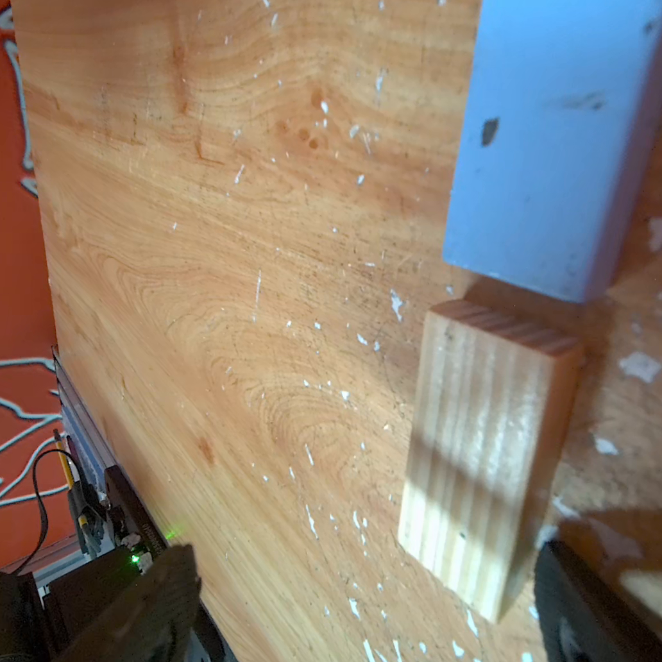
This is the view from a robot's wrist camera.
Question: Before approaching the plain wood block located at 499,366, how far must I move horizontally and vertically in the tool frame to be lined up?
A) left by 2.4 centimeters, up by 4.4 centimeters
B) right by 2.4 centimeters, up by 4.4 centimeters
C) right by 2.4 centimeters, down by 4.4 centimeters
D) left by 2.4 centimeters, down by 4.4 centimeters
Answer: B) right by 2.4 centimeters, up by 4.4 centimeters

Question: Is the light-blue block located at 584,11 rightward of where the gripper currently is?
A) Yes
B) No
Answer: A) Yes

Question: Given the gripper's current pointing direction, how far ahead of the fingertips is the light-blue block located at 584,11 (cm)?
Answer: 1.3 centimeters

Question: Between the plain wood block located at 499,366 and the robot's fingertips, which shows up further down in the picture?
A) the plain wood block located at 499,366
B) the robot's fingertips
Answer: B) the robot's fingertips

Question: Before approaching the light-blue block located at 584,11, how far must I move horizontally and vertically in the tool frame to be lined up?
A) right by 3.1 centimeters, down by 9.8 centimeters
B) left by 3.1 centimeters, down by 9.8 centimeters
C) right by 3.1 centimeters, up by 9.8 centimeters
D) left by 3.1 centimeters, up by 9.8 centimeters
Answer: C) right by 3.1 centimeters, up by 9.8 centimeters

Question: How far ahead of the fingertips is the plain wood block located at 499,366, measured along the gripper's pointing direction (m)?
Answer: 0.008 meters

